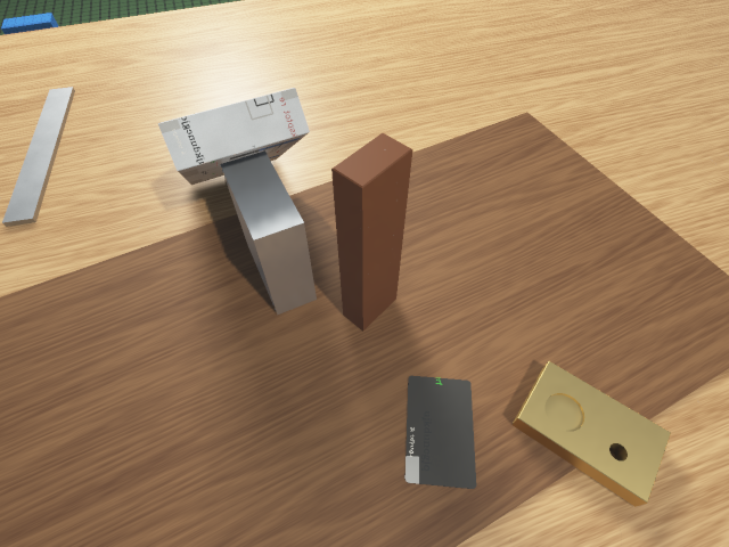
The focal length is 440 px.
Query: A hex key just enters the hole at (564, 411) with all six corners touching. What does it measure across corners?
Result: 30 mm
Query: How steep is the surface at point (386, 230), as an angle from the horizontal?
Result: 90 degrees
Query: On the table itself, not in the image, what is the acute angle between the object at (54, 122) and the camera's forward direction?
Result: 12 degrees
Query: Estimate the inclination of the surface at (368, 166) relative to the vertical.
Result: 90 degrees
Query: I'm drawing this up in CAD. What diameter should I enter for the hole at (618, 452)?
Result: 13 mm
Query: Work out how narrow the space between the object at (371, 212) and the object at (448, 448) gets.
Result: 60 mm
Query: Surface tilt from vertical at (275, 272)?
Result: 0 degrees
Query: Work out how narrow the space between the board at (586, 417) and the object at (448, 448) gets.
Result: 32 mm
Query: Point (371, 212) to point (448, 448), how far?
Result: 198 mm
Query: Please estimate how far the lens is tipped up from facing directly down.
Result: 36 degrees
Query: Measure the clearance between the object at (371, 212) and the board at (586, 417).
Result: 144 mm
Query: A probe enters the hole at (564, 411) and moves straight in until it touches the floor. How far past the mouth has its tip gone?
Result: 3 mm
